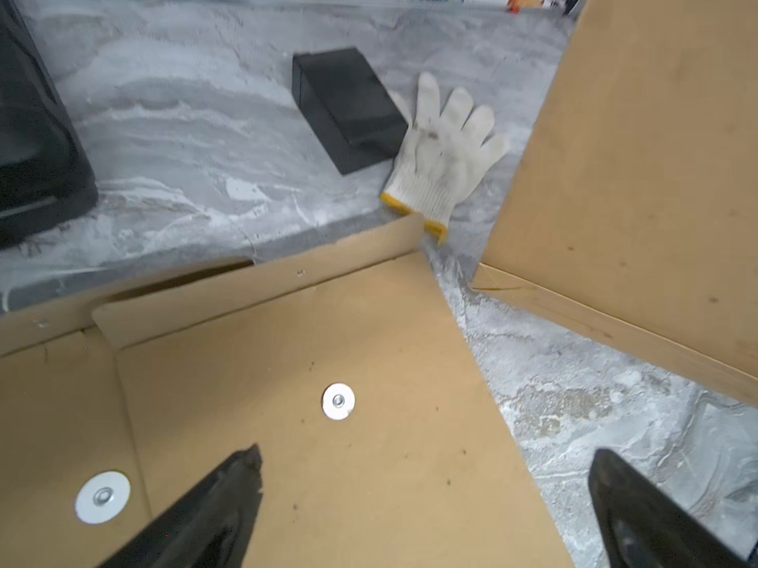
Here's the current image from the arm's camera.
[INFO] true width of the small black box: 8.1 cm
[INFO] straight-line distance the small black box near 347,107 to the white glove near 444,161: 12.2 cm
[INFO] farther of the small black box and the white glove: the white glove
